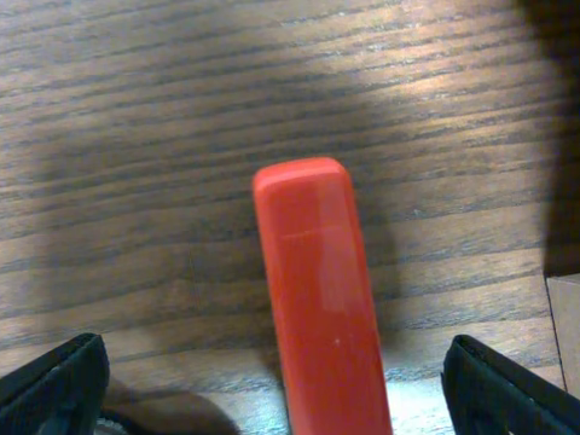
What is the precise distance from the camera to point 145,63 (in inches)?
4.59

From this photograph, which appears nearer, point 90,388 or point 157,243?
point 90,388

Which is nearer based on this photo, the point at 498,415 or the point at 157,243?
the point at 498,415

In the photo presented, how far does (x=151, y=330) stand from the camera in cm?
11.4

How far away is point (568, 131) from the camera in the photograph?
0.12m

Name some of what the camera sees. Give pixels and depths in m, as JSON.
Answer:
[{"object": "red plastic bar", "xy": [319, 290], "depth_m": 0.075}]

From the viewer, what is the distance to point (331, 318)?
7.5 centimetres

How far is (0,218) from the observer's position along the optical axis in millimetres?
112

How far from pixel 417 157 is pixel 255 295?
2.52 inches

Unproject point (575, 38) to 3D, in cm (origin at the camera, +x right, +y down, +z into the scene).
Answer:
(8.9, -5.6, 12.5)

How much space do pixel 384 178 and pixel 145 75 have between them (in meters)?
0.08

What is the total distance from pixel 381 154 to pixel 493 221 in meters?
0.04

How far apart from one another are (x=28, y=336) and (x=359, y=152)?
113 millimetres

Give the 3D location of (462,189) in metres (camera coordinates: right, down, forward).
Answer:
(0.052, -0.009, 0.121)

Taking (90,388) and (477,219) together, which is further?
(477,219)

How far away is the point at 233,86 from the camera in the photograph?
0.387 feet

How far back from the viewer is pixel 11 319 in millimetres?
112

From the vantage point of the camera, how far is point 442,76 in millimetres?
122
